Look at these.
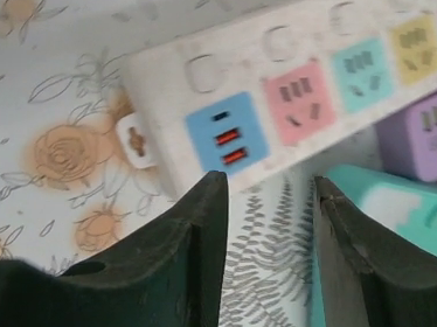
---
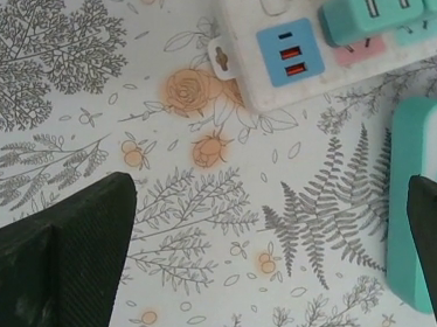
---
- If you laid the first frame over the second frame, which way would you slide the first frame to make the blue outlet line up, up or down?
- up
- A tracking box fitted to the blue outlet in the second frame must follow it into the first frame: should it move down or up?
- down
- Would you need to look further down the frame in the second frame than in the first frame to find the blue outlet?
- no
